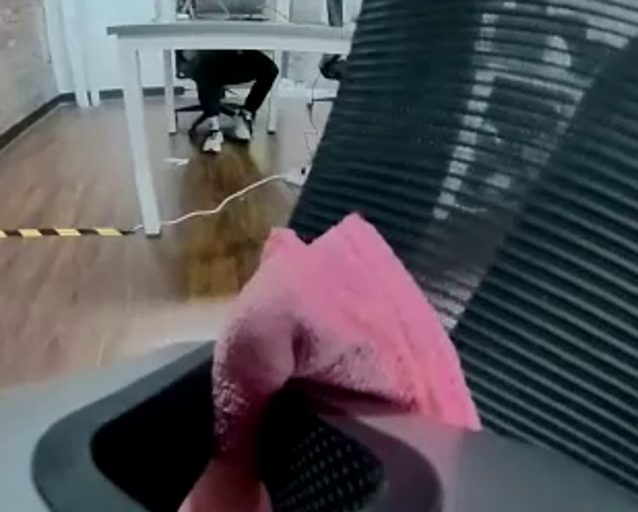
Comparing how far the point at <13, 354> and the point at <87, 93> are from the camera, the nearer is the point at <13, 354>.
The estimated depth of the point at <261, 329> from the camera is 9 cm.
The point at <81, 143> appears at a camera distance of 148 cm.
